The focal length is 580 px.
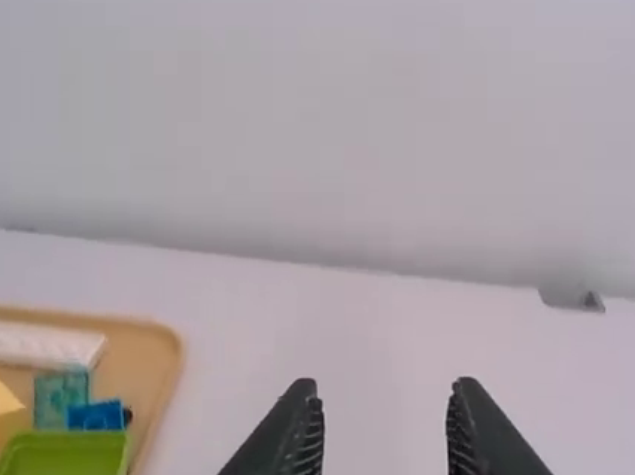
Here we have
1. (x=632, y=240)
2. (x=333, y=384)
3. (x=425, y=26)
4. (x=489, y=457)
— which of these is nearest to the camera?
(x=489, y=457)

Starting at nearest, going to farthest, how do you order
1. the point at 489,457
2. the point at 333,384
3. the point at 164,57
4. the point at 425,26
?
1. the point at 489,457
2. the point at 333,384
3. the point at 425,26
4. the point at 164,57

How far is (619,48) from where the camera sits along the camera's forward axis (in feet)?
1.623

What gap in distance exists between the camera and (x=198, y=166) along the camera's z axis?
1.935 ft

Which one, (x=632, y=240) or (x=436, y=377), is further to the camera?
(x=632, y=240)

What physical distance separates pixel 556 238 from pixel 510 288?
2.88 inches

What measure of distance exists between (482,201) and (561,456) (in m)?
0.258

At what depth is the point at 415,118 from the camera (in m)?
0.546

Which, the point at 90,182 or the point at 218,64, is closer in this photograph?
the point at 218,64

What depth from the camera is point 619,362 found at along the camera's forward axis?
0.502 m

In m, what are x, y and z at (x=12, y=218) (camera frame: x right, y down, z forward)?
(-0.313, -0.021, 0.635)

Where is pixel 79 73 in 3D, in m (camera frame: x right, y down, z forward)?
(-0.219, -0.153, 0.555)

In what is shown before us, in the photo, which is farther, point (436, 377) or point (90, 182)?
point (90, 182)

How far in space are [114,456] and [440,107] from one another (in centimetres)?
38.6

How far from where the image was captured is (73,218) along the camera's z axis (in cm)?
62.9

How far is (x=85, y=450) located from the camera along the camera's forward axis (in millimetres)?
353

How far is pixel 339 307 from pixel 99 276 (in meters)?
0.219

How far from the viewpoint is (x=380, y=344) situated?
50.2 centimetres

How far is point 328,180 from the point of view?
23.04 inches

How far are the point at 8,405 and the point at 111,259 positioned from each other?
0.208 metres

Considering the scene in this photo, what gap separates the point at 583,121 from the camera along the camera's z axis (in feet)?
1.742

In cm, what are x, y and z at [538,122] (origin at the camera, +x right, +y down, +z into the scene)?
(21.3, -11.0, 53.6)

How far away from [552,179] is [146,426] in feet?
1.388
